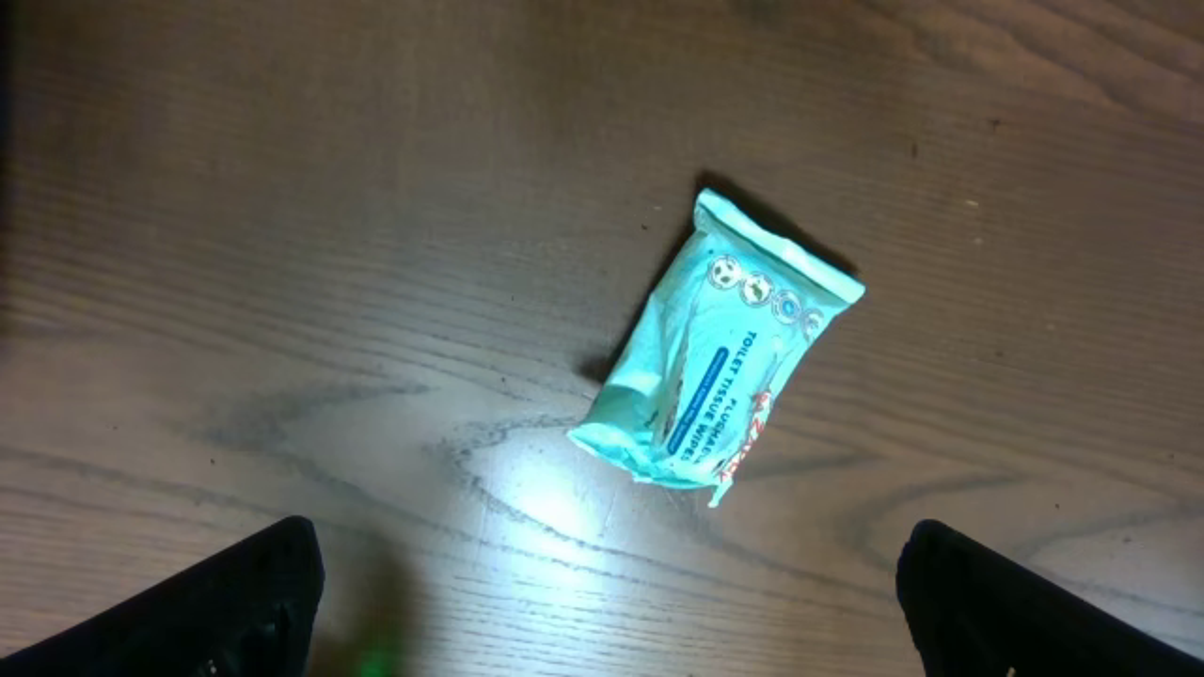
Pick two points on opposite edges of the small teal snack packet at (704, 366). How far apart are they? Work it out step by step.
True size ≈ 12.0 cm
Endpoints: (635, 478), (784, 238)
Size in the image = sqrt((784 - 635)^2 + (478 - 238)^2) = 282 px
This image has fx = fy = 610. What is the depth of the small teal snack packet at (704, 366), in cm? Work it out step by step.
Depth = focal length * true size / size in the image = 610 * 12.0 / 282 = 26.0 cm
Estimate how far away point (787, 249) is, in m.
0.259
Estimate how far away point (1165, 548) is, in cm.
33.1
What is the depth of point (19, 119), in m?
0.242
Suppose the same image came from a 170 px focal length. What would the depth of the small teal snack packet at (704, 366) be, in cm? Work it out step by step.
Depth = focal length * true size / size in the image = 170 * 12.0 / 282 = 7.2 cm
